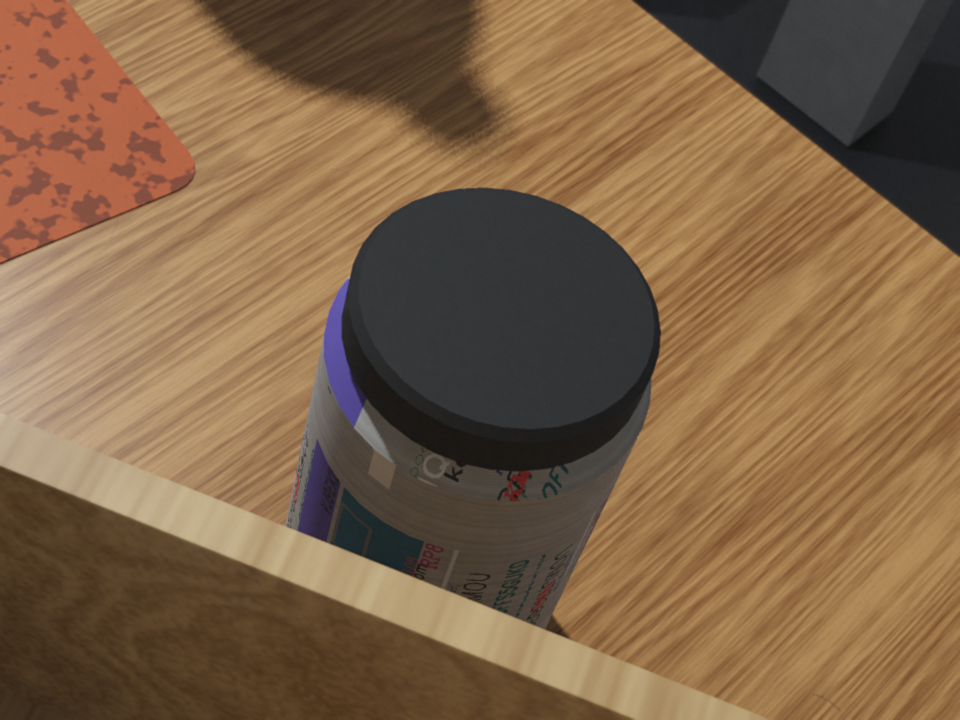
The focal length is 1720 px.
**Question:** The point at 928,338: how much farther than the point at 389,469, in inches? Answer in a sentence.
**Answer:** The point at 928,338 is 8.5 inches farther back.

**Question:** The point at 129,117: how much farther than the jar @ 477,396, in inches? Answer in a sentence.
**Answer:** The point at 129,117 is 8.5 inches farther back.

**Question:** The point at 393,203: how much farther than the point at 447,406, in inches? Answer in a sentence.
**Answer:** The point at 393,203 is 8.6 inches farther back.

**Question:** The point at 327,364 — depth, in inches? Answer in a sentence.
**Answer:** It's about 14.6 inches away.

**Question:** please estimate depth for the point at 540,234
Report lengths in inches. Tell me briefly.
**Answer:** Estimated at 14.9 inches.

